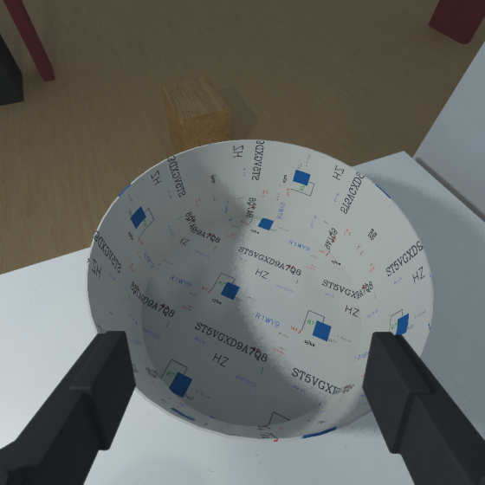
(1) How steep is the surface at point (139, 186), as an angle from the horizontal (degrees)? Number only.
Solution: 86
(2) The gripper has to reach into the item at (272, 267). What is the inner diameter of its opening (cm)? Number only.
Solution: 23.0
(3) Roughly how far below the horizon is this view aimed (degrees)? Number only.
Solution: 55
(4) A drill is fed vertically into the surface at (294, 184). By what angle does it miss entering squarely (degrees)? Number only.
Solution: 83
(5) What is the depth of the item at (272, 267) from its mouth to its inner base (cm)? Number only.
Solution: 9.7
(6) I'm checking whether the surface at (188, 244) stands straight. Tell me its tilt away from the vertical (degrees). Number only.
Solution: 90
